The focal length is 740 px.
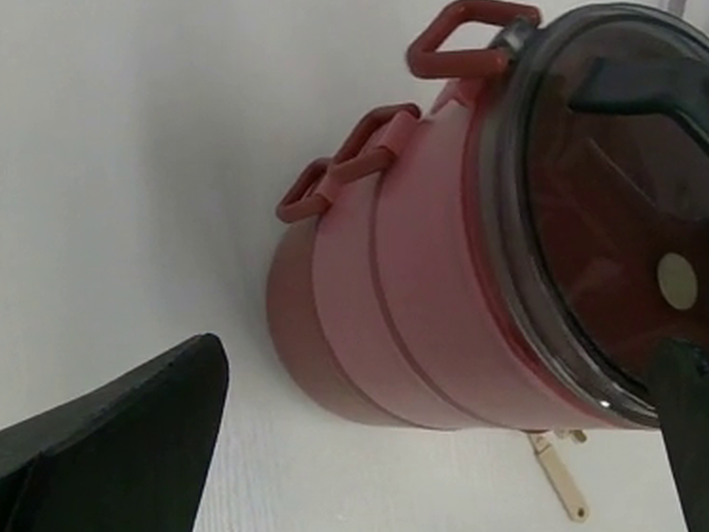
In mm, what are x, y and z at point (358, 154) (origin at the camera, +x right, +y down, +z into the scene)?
(2, -46, 306)

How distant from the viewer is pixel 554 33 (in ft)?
0.753

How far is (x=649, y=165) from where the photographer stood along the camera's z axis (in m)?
0.239

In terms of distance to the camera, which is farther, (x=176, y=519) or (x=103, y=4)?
(x=103, y=4)

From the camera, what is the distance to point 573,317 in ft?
0.692

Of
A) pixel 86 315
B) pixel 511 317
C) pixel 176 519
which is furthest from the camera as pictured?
pixel 86 315

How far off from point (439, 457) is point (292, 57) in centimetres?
26.3

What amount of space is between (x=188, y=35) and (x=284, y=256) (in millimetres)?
147

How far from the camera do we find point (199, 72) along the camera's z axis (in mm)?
439

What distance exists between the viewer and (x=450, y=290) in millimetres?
238

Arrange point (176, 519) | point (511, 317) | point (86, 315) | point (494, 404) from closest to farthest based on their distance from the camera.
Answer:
1. point (176, 519)
2. point (511, 317)
3. point (494, 404)
4. point (86, 315)

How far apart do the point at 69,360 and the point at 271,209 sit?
0.442ft

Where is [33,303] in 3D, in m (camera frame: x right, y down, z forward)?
(-0.156, 0.018, 0.384)

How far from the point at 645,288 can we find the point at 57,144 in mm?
308

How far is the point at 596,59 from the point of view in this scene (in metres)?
0.230

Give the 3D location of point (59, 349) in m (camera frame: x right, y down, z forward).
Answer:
(-0.144, 0.041, 0.385)

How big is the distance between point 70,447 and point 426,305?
171 millimetres

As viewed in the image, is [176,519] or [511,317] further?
[511,317]

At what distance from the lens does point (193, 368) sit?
0.439 ft

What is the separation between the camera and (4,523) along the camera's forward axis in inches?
3.16

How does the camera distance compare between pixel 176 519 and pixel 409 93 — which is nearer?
pixel 176 519

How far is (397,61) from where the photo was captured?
1.623 ft

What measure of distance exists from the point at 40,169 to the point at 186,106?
8.4 centimetres
